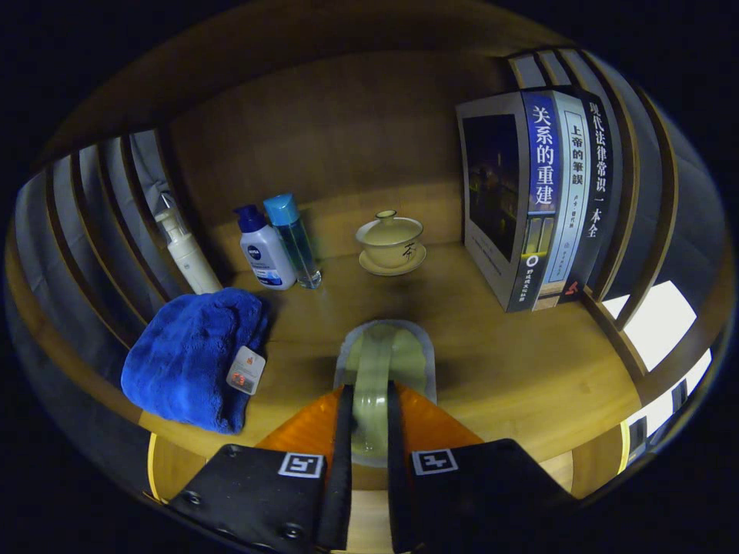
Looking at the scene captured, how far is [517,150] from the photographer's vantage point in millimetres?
151

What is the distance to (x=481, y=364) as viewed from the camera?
0.195 metres

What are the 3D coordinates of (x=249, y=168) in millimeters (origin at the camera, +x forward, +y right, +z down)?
(312, -178, -188)

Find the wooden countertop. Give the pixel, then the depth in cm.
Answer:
(523, 362), 18.4 cm

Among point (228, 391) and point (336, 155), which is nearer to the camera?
point (228, 391)

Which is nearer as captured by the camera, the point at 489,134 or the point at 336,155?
the point at 489,134

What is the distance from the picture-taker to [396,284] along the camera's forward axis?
1.059ft

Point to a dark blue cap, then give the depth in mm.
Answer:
[250,218], 287 mm

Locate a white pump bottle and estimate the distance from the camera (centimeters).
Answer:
(186, 254), 29.2 centimeters

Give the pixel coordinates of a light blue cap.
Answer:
[282,211]

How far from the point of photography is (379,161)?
0.312 meters

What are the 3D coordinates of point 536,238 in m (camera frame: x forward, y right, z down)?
(0.180, 0.142, -0.039)

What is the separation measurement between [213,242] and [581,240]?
1.741ft

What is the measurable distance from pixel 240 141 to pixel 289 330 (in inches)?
12.42

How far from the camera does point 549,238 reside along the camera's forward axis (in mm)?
177

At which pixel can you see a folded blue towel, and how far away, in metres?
(196,358), 0.167 metres

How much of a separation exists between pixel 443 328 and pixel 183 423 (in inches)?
12.06

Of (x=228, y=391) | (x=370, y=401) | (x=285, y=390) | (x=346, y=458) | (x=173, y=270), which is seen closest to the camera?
(x=346, y=458)

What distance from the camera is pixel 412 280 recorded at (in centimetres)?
32.4

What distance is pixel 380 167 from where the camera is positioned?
0.317 metres

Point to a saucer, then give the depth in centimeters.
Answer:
(399, 271), 32.1 centimeters

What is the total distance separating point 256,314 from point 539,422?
0.946ft

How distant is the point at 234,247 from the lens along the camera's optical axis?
40.3cm
